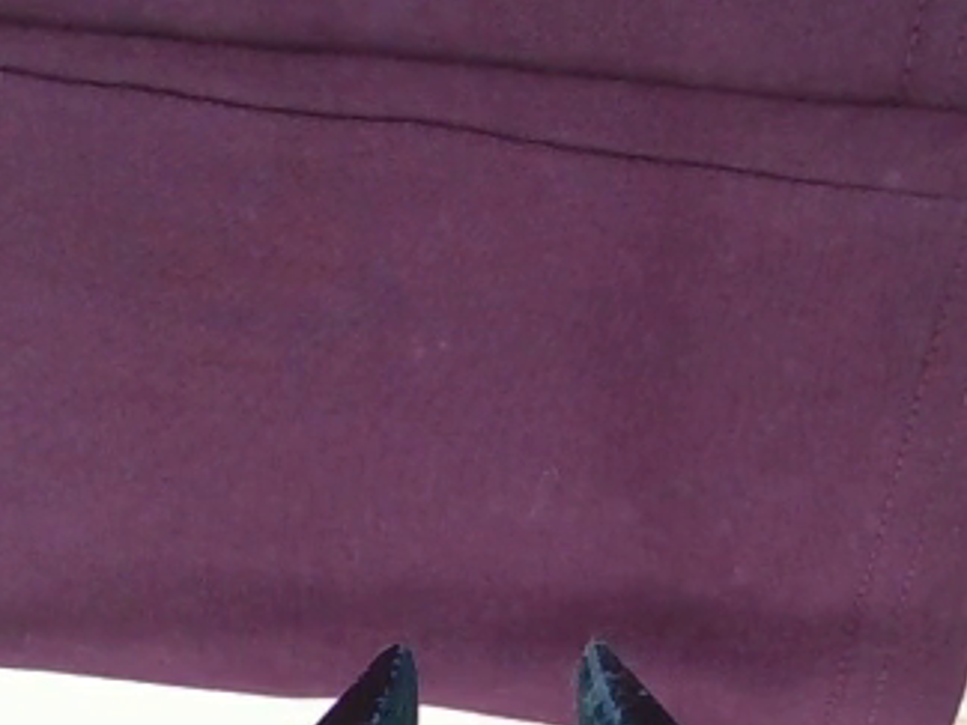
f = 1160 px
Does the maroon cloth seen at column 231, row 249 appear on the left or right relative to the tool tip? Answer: Left.
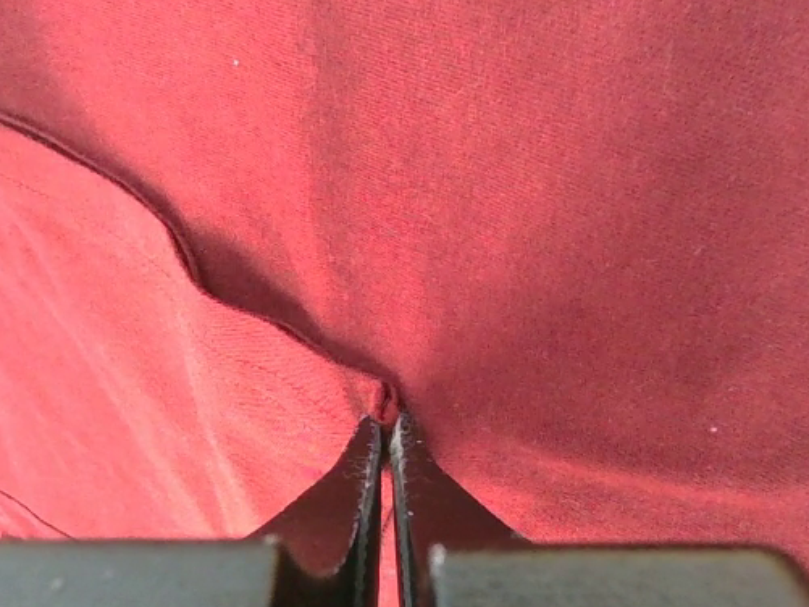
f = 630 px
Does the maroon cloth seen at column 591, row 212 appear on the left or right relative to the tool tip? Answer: Right.
